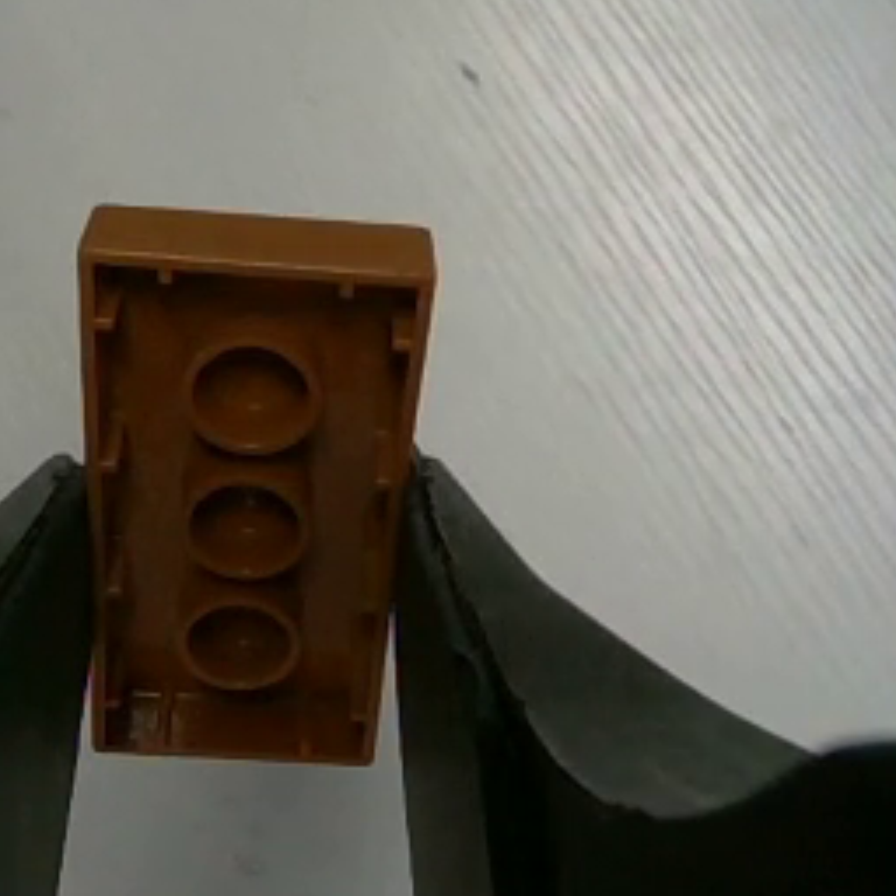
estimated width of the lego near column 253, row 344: 3.1 centimeters
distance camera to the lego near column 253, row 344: 12.6 centimeters
